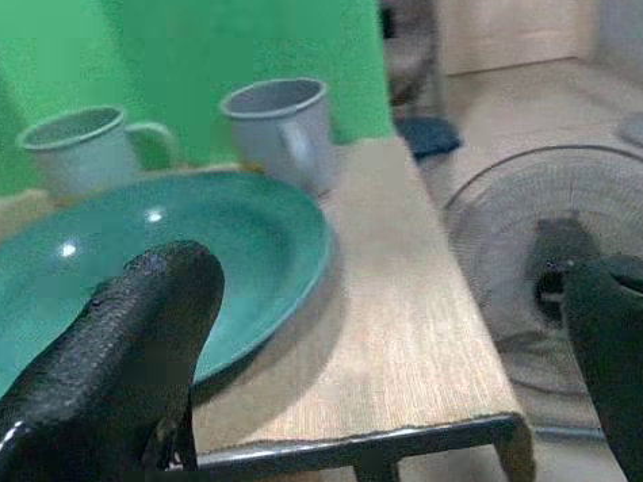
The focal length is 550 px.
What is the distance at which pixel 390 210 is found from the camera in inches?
15.92

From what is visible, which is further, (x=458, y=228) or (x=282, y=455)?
(x=458, y=228)

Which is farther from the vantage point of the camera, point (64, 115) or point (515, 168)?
point (515, 168)

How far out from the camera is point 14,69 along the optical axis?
1.565 ft

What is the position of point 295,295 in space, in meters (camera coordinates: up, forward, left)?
(-0.028, 0.275, 0.013)

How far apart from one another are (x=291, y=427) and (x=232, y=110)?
0.881 feet

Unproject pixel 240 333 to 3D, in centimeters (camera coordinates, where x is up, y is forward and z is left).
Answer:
(-4.7, 28.0, 4.1)

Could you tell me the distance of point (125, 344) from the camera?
0.221ft

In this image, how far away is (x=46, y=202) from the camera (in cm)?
50.5

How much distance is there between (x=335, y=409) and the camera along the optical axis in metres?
0.251

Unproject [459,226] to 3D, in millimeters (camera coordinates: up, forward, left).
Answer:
(22, 890, -225)

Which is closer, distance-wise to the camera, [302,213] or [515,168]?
[302,213]

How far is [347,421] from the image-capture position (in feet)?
0.800

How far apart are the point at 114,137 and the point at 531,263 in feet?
2.236

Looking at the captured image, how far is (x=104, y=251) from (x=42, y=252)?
0.129 feet

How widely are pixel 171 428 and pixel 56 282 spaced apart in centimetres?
32.3

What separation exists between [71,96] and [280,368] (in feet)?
1.133

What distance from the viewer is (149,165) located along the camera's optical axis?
1.628 feet

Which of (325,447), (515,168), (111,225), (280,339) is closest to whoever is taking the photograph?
(325,447)

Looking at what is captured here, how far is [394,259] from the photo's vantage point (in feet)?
1.148

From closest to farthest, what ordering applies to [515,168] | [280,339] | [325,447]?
1. [325,447]
2. [280,339]
3. [515,168]

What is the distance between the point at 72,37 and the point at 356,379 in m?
0.381

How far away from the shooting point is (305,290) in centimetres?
27.5
